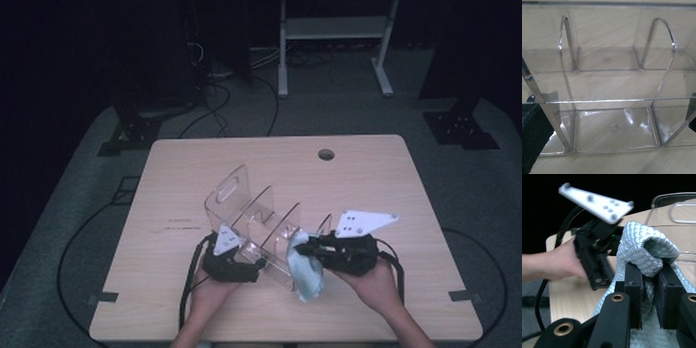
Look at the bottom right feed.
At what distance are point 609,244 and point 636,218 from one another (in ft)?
1.064

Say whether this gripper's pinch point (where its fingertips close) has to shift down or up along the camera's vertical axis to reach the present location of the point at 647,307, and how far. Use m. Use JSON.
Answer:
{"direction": "down", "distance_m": 0.022}

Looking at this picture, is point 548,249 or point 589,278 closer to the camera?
point 589,278

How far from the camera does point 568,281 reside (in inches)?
14.10

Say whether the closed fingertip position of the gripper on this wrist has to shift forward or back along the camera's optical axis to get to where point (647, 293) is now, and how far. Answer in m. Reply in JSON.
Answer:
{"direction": "back", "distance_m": 0.019}

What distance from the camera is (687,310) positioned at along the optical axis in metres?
0.058

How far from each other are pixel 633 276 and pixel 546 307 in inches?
45.69

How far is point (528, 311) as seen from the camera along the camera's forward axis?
1.130m

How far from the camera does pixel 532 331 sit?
1014 mm

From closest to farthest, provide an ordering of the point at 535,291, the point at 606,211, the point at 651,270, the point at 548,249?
the point at 651,270 → the point at 606,211 → the point at 548,249 → the point at 535,291

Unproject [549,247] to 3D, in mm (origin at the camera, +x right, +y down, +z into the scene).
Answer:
(-173, -42, 490)

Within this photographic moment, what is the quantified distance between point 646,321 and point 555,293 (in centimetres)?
27.9

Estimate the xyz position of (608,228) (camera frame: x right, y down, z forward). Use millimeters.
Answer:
(0, -43, 211)

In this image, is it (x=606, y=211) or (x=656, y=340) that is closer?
(x=656, y=340)

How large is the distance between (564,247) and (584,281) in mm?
113

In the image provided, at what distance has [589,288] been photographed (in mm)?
333

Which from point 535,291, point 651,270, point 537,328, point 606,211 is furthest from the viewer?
point 535,291

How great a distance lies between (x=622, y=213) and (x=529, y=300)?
1.134 m

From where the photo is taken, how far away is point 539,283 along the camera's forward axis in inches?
52.00

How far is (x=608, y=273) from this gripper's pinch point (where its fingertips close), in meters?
0.106

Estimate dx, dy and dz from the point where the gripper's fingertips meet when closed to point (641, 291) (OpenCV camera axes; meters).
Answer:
(-0.009, 0.008, -0.037)

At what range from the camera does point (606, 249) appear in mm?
243

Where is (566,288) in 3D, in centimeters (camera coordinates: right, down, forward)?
(-8.7, 5.7, 34.4)

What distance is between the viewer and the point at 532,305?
1.143 meters

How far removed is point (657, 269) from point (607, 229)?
0.139m

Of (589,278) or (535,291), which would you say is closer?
(589,278)

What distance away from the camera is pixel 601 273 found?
21.5 cm
